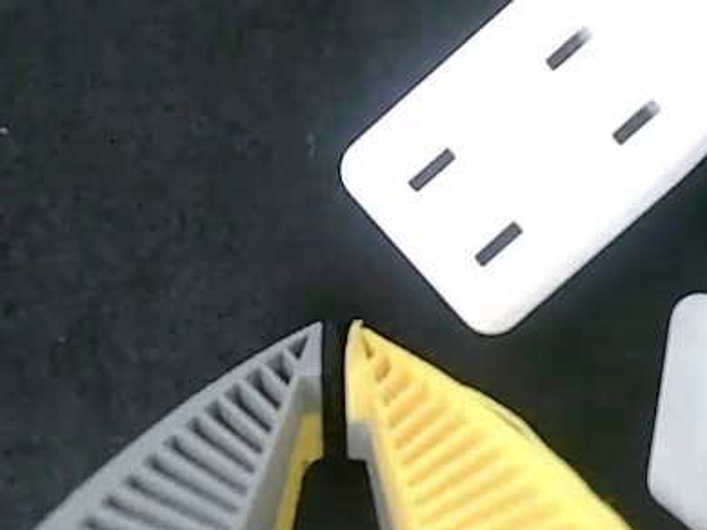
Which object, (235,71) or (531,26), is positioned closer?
(531,26)

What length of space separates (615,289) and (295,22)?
60 millimetres

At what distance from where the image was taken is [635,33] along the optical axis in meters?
0.096

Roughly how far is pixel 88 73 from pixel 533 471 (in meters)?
0.082

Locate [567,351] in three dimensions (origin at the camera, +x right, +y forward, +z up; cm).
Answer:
(3.1, 12.0, -1.2)

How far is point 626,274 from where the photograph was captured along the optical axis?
11.9cm

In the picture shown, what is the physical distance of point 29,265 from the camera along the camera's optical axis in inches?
4.83

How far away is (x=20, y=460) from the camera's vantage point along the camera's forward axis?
0.410 ft

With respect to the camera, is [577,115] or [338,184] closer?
[577,115]

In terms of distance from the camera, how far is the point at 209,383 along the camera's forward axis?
0.122 meters

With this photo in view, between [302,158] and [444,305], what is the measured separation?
30 mm

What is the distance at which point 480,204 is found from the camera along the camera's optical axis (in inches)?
3.82

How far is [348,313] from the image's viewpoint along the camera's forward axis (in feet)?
0.396

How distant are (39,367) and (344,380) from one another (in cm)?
4.5

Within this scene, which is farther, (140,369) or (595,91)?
(140,369)

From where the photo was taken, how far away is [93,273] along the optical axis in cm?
12.2

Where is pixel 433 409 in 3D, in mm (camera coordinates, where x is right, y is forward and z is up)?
(10, 104, -18)

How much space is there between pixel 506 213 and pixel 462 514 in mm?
34

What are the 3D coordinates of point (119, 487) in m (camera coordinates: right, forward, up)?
(-0.026, 0.093, -0.024)

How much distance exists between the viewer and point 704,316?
106 millimetres

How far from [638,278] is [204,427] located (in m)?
0.064
